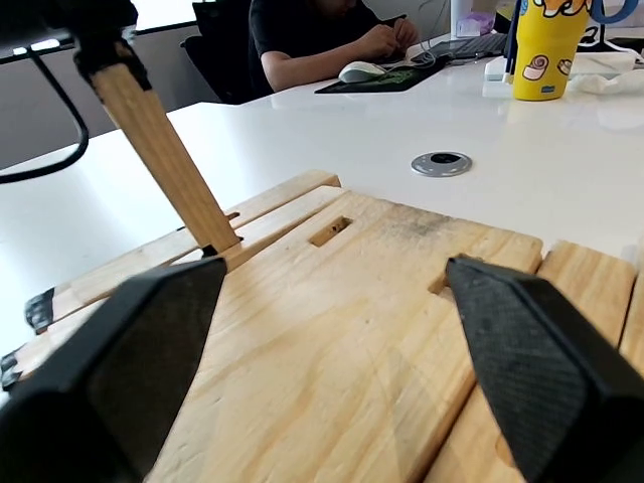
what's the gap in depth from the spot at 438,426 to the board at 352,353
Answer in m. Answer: Roughly 0.026 m.
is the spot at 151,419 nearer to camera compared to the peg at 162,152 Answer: Yes.
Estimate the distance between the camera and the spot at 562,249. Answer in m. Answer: Roughly 0.157 m.
